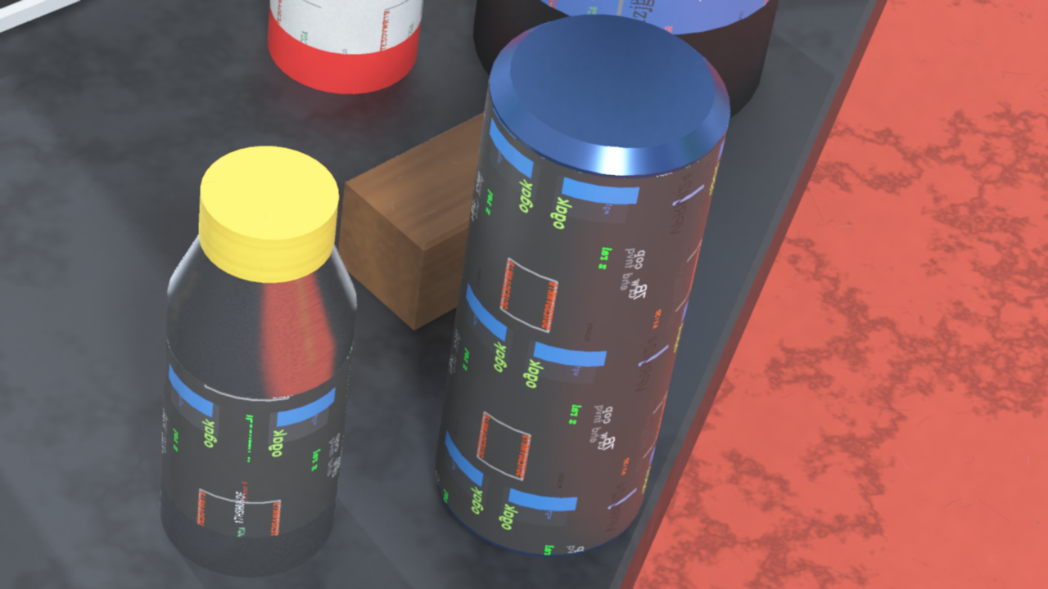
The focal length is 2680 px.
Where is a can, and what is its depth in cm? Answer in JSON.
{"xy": [575, 279], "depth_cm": 58.7}
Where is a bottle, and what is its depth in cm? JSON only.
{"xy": [257, 368], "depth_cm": 59.1}
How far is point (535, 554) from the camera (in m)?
0.652
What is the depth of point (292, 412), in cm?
60.4
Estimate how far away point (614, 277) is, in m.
0.587
